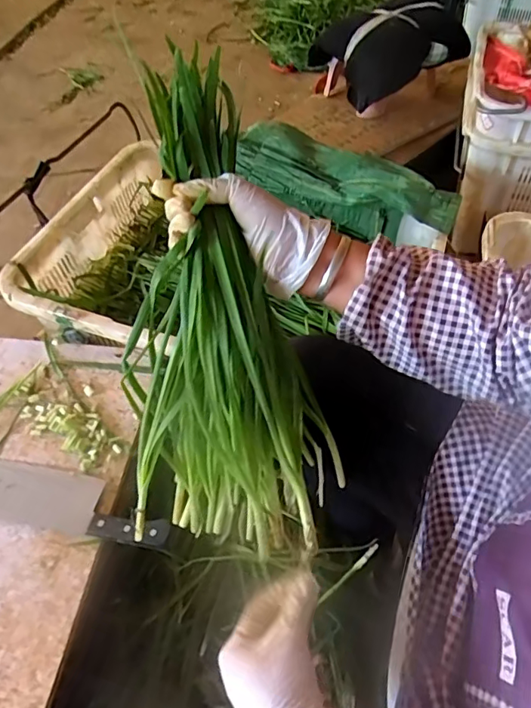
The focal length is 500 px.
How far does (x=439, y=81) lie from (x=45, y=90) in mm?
1332

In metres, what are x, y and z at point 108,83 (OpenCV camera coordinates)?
(-0.564, -0.986, 1.800)

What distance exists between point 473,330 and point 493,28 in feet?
3.729

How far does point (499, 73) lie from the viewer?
40.07 inches

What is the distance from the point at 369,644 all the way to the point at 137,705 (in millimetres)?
305

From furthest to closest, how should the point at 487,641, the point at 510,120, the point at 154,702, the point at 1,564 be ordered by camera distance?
1. the point at 510,120
2. the point at 154,702
3. the point at 1,564
4. the point at 487,641

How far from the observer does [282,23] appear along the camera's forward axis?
179.5 centimetres

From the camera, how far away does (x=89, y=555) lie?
2.035ft

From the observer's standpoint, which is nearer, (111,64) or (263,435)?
(263,435)

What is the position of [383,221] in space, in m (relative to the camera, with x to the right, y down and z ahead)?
(0.236, -0.265, 0.954)

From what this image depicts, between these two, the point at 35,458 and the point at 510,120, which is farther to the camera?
the point at 510,120

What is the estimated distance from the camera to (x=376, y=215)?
943mm

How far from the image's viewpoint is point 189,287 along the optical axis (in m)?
0.412

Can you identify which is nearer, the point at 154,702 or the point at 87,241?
the point at 154,702

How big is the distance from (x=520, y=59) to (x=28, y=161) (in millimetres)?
1387

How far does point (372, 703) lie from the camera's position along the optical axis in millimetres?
682

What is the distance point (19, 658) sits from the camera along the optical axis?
0.572 m

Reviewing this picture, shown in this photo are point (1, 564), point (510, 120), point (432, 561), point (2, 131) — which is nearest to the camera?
point (432, 561)

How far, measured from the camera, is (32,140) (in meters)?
1.604

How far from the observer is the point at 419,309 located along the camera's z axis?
41.5cm

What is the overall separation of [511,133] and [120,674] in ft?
3.698

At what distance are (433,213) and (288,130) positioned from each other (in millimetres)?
335

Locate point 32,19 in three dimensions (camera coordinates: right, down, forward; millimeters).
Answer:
(-969, -1407, 2087)
